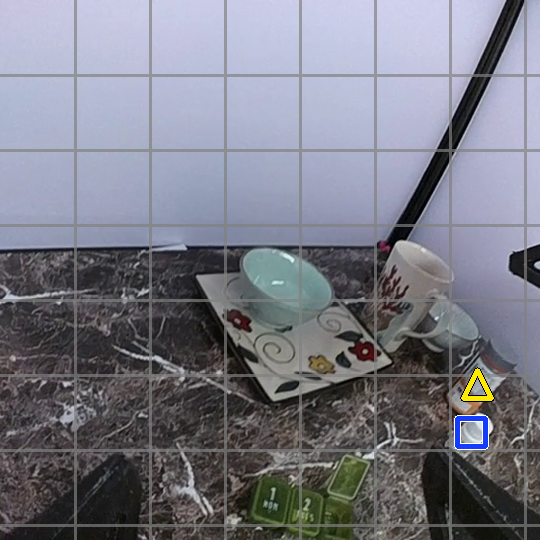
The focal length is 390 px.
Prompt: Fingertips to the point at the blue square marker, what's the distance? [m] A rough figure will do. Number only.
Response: 0.38

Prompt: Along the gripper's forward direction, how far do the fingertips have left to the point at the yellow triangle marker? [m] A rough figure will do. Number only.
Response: 0.28

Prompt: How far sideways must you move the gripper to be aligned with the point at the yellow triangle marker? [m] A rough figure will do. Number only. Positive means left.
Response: -0.26

